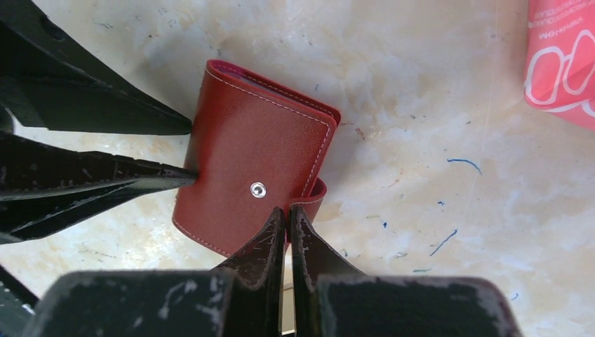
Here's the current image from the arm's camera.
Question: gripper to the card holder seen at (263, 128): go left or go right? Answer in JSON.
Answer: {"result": "left"}

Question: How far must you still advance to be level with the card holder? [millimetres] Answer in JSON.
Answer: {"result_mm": 29}

